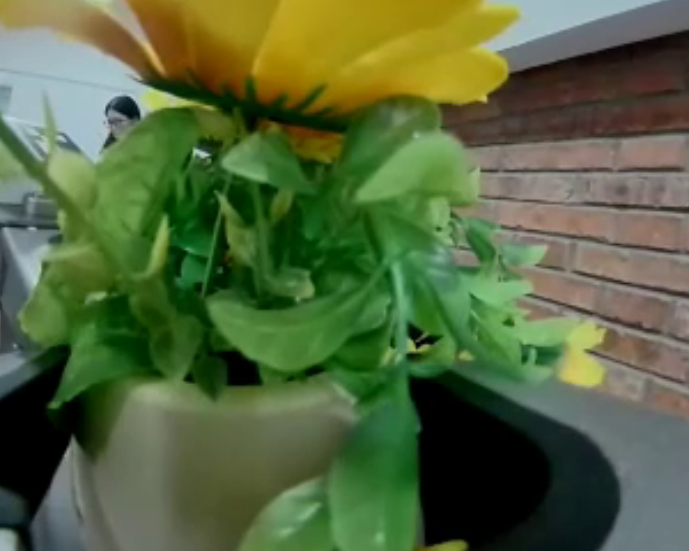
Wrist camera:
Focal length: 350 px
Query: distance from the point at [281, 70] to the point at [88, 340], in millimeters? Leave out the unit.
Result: 84
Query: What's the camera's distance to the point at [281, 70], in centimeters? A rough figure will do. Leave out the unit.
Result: 7
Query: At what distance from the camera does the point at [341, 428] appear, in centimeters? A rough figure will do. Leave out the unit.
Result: 9
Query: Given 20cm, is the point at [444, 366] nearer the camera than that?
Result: yes
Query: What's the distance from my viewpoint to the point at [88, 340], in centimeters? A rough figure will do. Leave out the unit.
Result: 8
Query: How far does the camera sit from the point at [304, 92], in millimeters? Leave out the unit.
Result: 76
